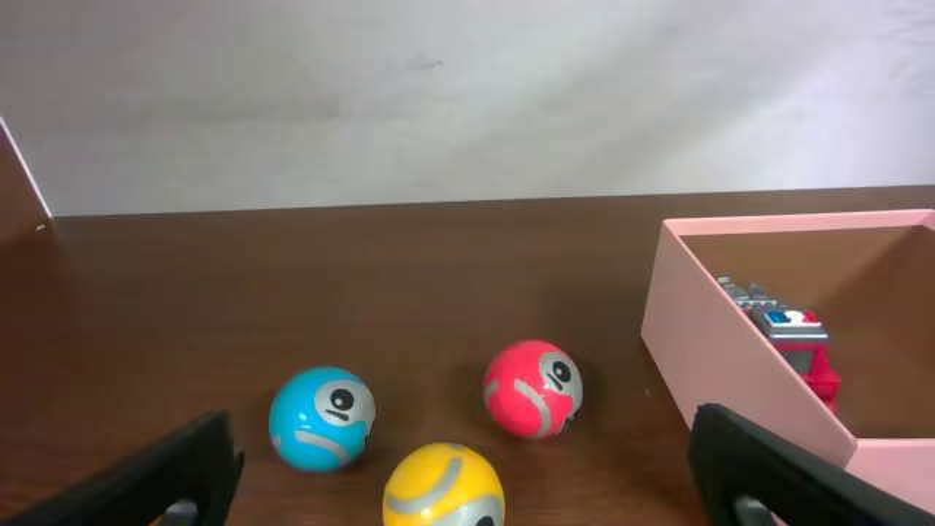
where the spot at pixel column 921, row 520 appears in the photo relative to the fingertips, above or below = below
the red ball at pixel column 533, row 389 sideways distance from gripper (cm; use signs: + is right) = +3.7
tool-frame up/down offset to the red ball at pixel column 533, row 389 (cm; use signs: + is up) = -10.9
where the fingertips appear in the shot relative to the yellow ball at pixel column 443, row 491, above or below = above
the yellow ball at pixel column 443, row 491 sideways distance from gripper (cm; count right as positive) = -1.1
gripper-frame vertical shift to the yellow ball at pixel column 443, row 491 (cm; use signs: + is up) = -11.0
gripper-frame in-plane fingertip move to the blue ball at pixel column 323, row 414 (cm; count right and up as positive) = [-7.7, -11.0]
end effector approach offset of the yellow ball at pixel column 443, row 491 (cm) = 7.2
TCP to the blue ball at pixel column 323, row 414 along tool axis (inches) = 4.7
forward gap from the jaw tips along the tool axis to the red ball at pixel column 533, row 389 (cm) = 13.9
